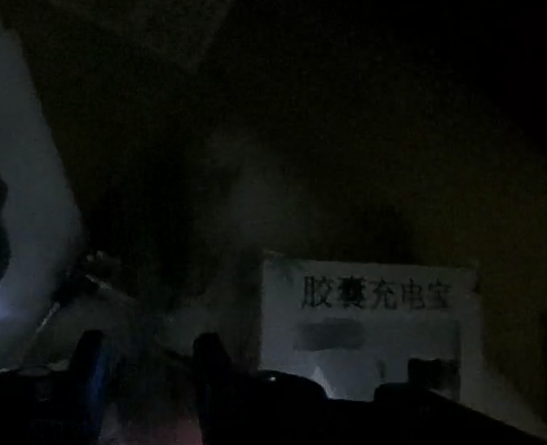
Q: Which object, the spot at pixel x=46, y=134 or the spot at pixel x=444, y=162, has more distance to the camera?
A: spot at pixel x=444, y=162
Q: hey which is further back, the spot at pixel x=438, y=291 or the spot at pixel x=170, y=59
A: spot at pixel x=170, y=59
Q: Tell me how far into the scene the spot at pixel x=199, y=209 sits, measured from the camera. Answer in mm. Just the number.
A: 210
